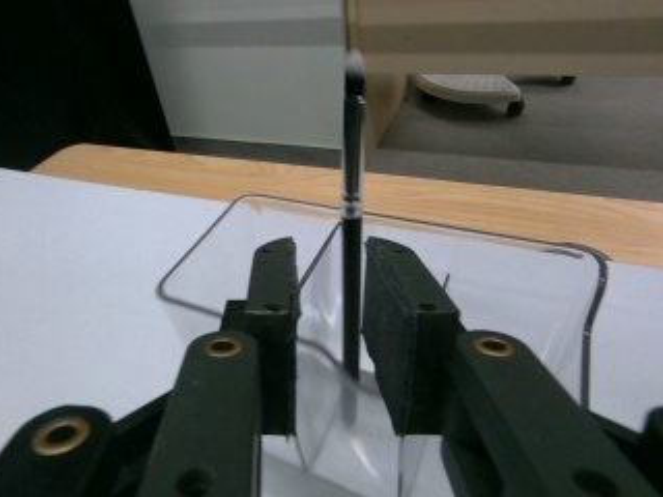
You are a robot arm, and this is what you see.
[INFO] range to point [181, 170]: 45.2 centimeters
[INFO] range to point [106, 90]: 133.8 centimeters
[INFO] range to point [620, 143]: 151.1 centimeters
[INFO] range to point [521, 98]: 166.4 centimeters
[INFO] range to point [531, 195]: 36.5 centimeters
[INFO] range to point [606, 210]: 34.4 centimeters
